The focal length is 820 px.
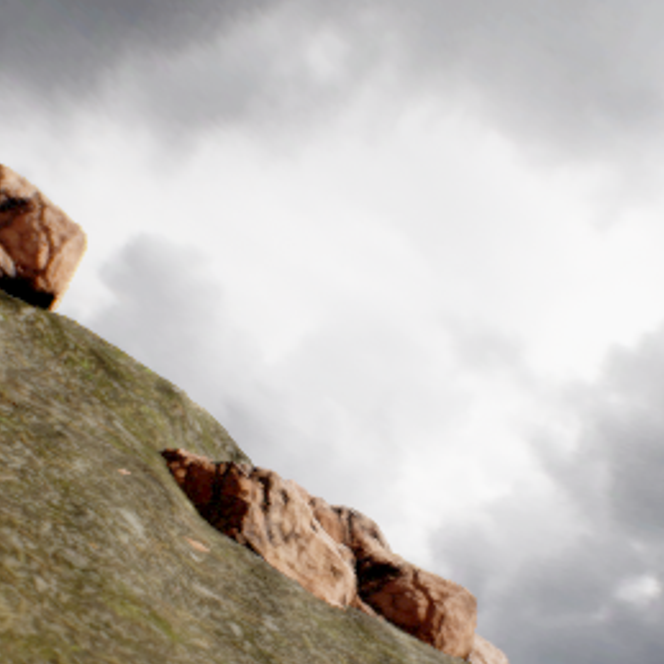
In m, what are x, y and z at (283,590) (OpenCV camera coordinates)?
(-2.78, 15.01, 44.95)

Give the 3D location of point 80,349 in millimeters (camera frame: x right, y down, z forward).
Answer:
(-20423, 2130, 68040)

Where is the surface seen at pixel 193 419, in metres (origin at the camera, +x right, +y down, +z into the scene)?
(-12.88, 8.76, 76.48)

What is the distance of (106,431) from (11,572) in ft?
91.6

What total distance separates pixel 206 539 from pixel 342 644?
423 inches

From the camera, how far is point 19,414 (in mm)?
45021

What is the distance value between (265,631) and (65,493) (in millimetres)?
11043

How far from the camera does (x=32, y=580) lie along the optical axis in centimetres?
2697

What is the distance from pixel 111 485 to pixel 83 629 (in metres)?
16.9

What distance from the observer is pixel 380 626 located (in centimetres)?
4892

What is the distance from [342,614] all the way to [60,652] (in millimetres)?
25886

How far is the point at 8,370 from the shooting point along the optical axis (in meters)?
53.6

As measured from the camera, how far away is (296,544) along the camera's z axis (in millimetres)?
54093

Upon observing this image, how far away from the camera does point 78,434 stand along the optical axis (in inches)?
1906

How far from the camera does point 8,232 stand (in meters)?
75.2

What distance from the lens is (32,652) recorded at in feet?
74.1

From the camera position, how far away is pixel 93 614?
26878 millimetres
